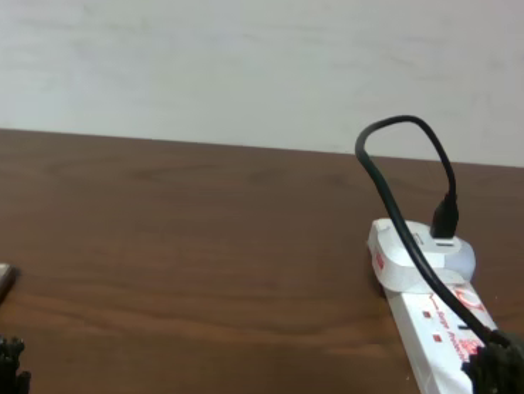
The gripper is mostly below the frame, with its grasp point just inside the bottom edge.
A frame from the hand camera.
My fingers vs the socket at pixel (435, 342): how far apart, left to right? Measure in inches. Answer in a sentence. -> Measured sideways from the fingers, the position of the socket at pixel (435, 342) is 5.1 in right.
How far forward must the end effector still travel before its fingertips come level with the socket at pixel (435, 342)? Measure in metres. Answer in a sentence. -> Measured along the approach axis, the fingertips are short of the socket at pixel (435, 342) by 0.169 m.
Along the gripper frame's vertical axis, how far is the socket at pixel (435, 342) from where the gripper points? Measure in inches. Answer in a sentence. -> In gripper coordinates, the vertical correction needed to align with the socket at pixel (435, 342) is 5.2 in down.
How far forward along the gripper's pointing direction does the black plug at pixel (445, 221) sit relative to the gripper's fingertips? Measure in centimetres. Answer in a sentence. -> Along the gripper's pointing direction, the black plug at pixel (445, 221) lies ahead of the fingertips by 23.1 cm.
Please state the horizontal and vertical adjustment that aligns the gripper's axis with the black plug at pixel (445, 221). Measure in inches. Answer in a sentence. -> To center the black plug at pixel (445, 221) on the tool axis, the gripper moves 5.9 in right and 2.9 in down.
